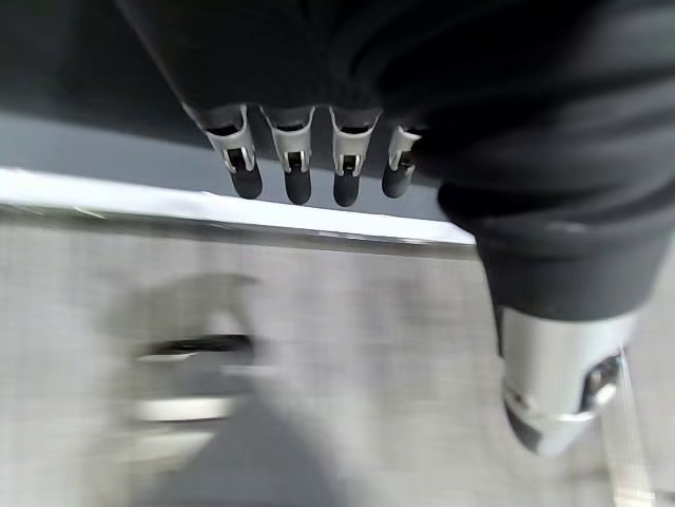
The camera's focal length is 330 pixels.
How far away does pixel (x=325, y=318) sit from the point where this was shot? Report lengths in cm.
About 61.3 cm

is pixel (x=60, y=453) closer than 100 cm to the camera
Yes

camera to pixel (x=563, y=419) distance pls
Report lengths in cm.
About 7.4 cm

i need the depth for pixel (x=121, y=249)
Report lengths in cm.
About 51.2 cm

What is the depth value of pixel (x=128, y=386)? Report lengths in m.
About 0.484 m

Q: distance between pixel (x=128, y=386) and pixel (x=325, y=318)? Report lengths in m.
About 0.318 m

